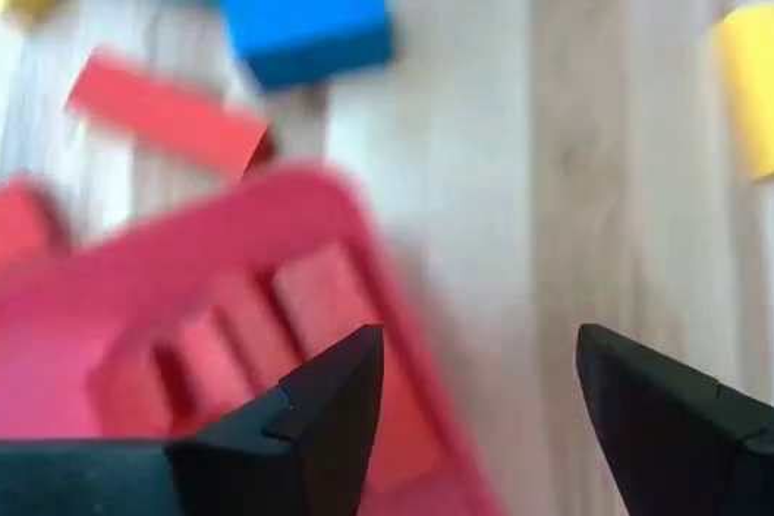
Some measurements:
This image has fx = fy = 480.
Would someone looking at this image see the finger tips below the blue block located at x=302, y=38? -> yes
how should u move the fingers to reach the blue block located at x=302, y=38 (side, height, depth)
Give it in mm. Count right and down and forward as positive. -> [-60, -76, 98]
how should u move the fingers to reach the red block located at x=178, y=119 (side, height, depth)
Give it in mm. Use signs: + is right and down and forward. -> [-110, -47, 94]
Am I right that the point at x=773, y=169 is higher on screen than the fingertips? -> yes
